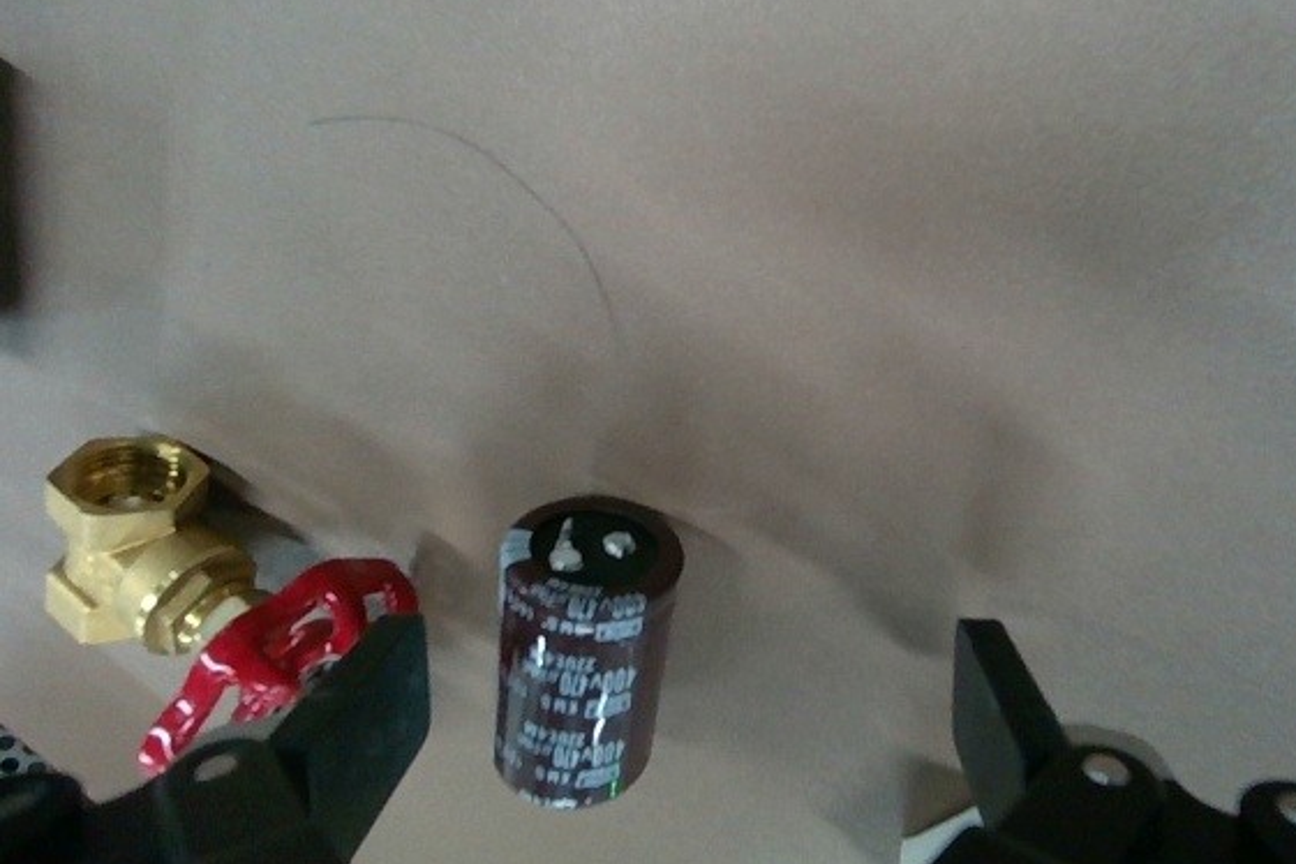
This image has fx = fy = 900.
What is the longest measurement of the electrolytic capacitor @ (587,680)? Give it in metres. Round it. 0.05 meters
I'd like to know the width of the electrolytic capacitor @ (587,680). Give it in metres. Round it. 0.03 meters
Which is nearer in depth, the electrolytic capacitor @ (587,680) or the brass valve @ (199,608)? The electrolytic capacitor
